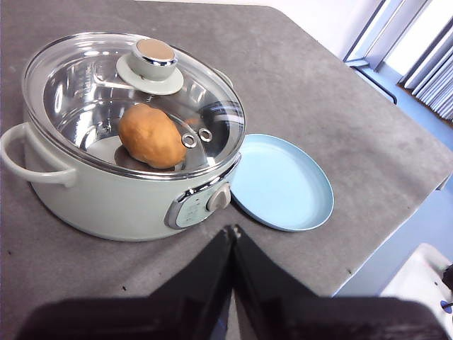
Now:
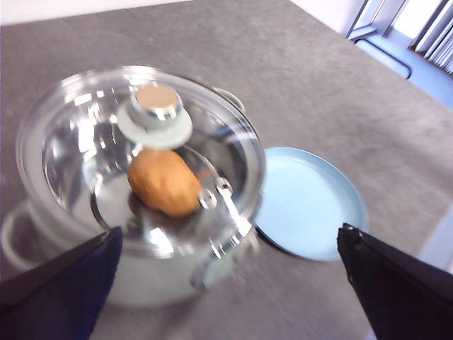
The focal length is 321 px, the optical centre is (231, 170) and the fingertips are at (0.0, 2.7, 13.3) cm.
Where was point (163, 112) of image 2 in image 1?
[160, 62]
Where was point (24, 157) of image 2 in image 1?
[29, 86]
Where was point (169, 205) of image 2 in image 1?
[153, 155]
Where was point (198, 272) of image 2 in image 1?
[172, 207]
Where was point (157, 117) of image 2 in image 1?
[153, 63]
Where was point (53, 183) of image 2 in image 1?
[51, 115]
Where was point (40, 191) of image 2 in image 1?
[40, 114]
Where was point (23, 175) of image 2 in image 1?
[26, 98]
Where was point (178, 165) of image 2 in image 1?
[166, 122]
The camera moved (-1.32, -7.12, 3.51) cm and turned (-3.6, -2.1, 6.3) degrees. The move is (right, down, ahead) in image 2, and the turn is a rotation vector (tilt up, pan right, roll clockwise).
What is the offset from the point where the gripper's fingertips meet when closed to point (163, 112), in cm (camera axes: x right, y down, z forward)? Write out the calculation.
Match in image 1: (160, 62)
Lens distortion: small
With the camera's turn undone = (160, 62) rotated by (3.6, 2.1, -6.3) degrees = (158, 48)
Shift in y = 48 - 112 = -64 px
Pixels from centre = 48 - 170 = -122 px
Depth = (focal length · move down - pixels from centre · move ahead) / shift = (321 · (-7.12) - (-122) · 3.51) / (-64) = (-2285.52 - (-428.22)) / (-64) = -1857.3 / (-64) = 29.0 cm
Right of the camera = (x - centre x) · depth / focal length = (163 - 231) · 29.0 / 321 = -6.1 cm
Down from the camera = (y - centre y) · depth / focal length = (112 - 170) · 29.0 / 321 = -5.2 cm
From the fingertips = (right, down, depth) - fingertips = (-6.1, -5.2, 29.0) - (0.0, 2.7, 13.3) = (-6.1, -7.9, 15.7) cm
Between the fingers? no
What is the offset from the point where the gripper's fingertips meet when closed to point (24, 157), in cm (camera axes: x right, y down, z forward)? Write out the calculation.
Match in image 1: (29, 86)
Lens distortion: small
With the camera's turn undone = (29, 86) rotated by (3.6, 2.1, -6.3) degrees = (33, 88)
Shift in y = 88 - 157 = -69 px
Pixels from centre = 88 - 170 = -82 px
Depth = (focal length · move down - pixels from centre · move ahead) / shift = (321 · (-7.12) - (-82) · 3.51) / (-69) = (-2285.52 - (-287.82)) / (-69) = -1997.7 / (-69) = 29.0 cm
Right of the camera = (x - centre x) · depth / focal length = (24 - 231) · 29.0 / 321 = -18.7 cm
Down from the camera = (y - centre y) · depth / focal length = (157 - 170) · 29.0 / 321 = -1.2 cm
From the fingertips = (right, down, depth) - fingertips = (-18.7, -1.2, 29.0) - (0.0, 2.7, 13.3) = (-18.7, -3.9, 15.7) cm
Between the fingers? no
